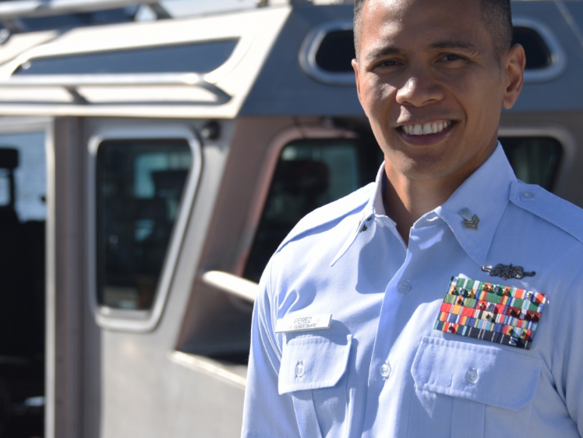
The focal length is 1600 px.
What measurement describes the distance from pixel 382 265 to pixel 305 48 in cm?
295

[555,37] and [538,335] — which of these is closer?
[538,335]

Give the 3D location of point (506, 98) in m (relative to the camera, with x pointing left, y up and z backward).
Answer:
(-0.30, 0.17, -2.27)

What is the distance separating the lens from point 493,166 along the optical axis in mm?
2243

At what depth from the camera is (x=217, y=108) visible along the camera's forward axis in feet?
16.8

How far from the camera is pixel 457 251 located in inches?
87.7

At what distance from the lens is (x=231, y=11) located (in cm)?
571

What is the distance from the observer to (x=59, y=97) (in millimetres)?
5651

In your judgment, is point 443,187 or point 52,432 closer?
point 443,187

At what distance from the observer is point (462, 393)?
2129 mm

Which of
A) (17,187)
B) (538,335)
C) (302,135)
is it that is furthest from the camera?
(17,187)

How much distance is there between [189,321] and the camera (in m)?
5.40

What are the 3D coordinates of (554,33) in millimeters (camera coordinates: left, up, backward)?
(-904, 639, -5585)

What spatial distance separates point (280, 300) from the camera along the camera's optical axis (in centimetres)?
243

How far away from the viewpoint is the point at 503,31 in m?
2.22

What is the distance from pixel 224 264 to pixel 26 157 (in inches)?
44.9

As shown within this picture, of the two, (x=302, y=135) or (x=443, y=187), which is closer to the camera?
(x=443, y=187)

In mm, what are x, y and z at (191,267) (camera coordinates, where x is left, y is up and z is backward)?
(335, -162, -5361)

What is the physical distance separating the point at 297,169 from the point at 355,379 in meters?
3.10

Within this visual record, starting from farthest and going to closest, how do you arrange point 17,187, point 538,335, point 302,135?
point 17,187 > point 302,135 > point 538,335

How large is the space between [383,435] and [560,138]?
3.66 m

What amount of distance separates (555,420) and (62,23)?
5127mm

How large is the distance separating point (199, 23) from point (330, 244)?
341 cm
